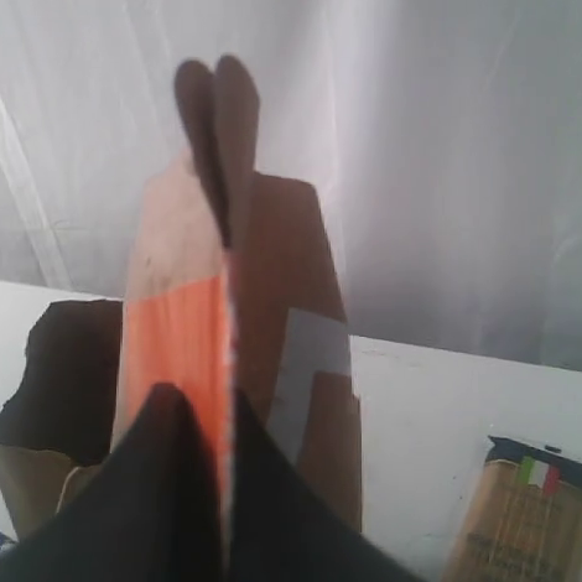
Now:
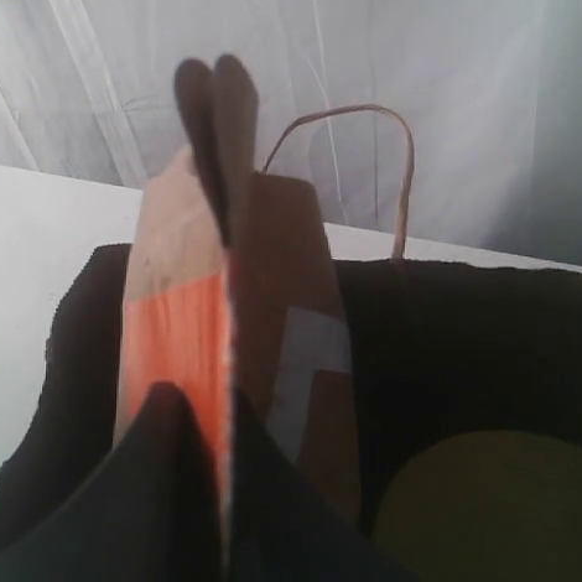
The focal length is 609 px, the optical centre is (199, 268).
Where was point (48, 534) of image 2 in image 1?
on the gripper
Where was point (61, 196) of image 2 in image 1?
out of view
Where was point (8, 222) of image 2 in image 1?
out of view
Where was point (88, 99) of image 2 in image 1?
[21, 220]
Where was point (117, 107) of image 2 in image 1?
[45, 226]
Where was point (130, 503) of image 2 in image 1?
on the gripper
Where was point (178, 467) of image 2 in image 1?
on the gripper
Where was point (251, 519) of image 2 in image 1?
on the gripper
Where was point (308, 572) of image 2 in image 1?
on the gripper
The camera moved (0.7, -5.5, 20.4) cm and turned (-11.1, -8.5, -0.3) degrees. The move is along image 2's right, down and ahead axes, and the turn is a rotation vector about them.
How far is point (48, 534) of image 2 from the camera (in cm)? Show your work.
Same point in image 1: it moves with the camera, so can't triangulate
Depth by eye ≈ 6.8 cm
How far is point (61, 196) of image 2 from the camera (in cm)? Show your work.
Same point in image 1: out of view, so can't triangulate
Depth by eye ≈ 84.0 cm
